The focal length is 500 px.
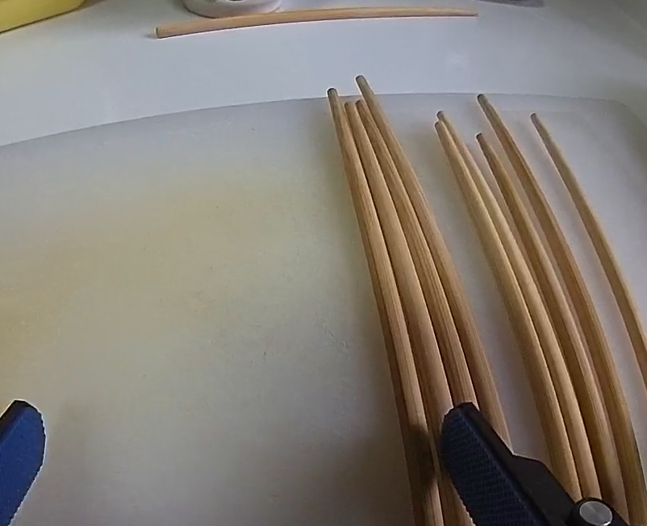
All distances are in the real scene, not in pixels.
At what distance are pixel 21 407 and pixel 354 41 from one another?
26.4cm

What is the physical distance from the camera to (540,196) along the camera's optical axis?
0.187 meters

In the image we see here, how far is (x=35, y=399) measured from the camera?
0.384 ft

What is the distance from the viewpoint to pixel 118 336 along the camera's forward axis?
0.133 m

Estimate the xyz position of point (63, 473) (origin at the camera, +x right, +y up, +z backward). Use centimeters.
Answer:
(-6.6, -5.6, -10.7)

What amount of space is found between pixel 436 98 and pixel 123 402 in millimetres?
191

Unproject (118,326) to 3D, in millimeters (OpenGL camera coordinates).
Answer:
(-59, -19, -135)

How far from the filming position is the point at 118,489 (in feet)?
0.354

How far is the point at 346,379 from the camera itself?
0.446 feet

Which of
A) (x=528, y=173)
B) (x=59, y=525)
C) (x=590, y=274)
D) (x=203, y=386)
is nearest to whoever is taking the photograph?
(x=59, y=525)

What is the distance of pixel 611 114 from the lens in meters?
0.258

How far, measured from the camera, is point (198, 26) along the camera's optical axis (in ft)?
0.869

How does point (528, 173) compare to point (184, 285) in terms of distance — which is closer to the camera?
point (184, 285)

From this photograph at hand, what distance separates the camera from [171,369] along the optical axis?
13.0 centimetres

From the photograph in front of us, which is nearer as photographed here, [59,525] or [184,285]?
[59,525]

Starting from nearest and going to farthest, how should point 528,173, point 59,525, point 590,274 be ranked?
point 59,525
point 590,274
point 528,173

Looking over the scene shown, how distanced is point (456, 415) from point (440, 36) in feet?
0.877

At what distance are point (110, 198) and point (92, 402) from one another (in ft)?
0.250

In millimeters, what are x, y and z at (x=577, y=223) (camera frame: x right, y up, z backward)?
(108, 16, -190)

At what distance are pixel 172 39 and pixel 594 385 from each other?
0.890ft

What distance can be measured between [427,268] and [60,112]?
0.184 meters

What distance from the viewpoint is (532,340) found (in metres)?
0.146

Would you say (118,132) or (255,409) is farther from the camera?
(118,132)
